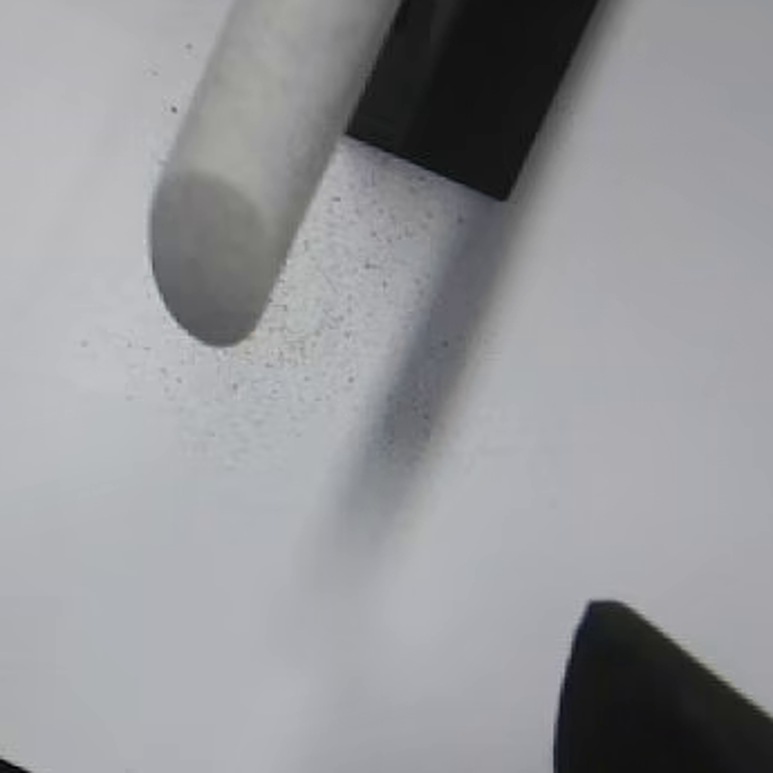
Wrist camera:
fingertip-to-handle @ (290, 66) distance: 0.078 metres
